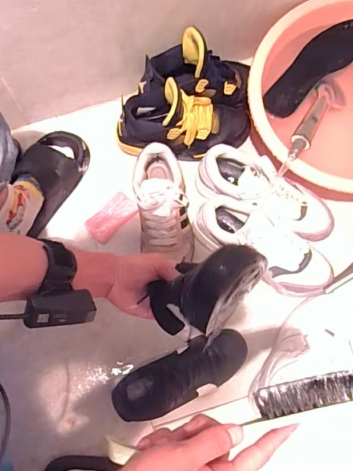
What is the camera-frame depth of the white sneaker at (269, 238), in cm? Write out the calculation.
Opposite edges: (196, 207), (327, 285)
Real size across the line of sight ≈ 27.4 cm
Size in the image = √((327 - 196)² + (285 - 207)²) = 152 px
Focal length ≈ 390 px
Distance = focal length × real size / size in the image = 390 × 27.4 / 152 = 70.3 cm
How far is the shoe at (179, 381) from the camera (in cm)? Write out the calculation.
Opposite edges: (114, 410), (245, 341)
Real size across the line of sight ≈ 26.7 cm
Size in the image = √((245 - 114)² + (410 - 341)²) = 148 px
Distance = focal length × real size / size in the image = 390 × 26.7 / 148 = 70.4 cm
